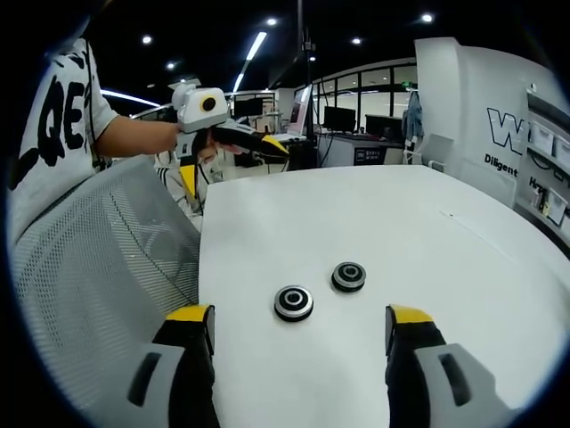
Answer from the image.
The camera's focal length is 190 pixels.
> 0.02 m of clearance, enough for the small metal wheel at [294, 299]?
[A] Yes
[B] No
B
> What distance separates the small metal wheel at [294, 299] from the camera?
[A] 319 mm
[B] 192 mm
B
